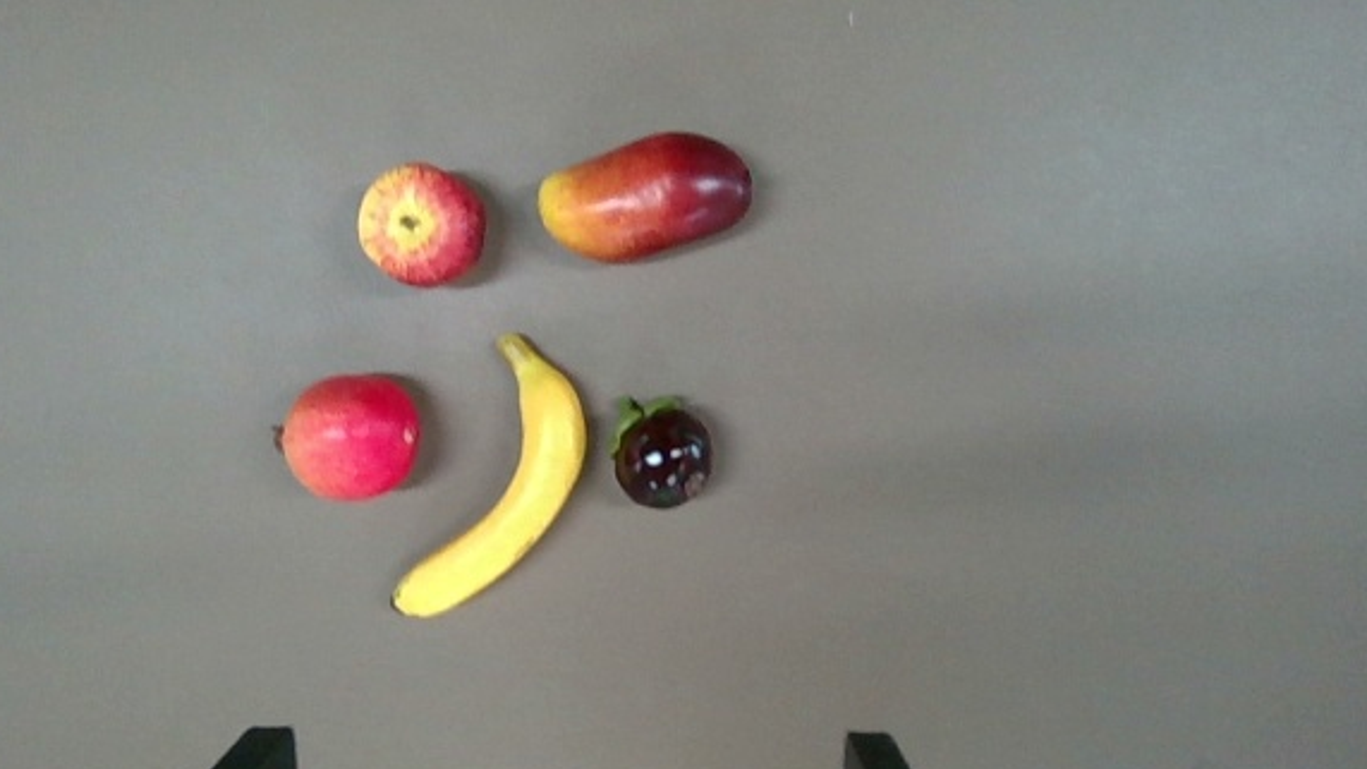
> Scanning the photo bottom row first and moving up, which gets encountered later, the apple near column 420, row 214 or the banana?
the apple
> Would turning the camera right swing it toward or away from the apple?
away from
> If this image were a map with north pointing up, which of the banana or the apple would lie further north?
the apple
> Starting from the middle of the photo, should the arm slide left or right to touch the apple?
left
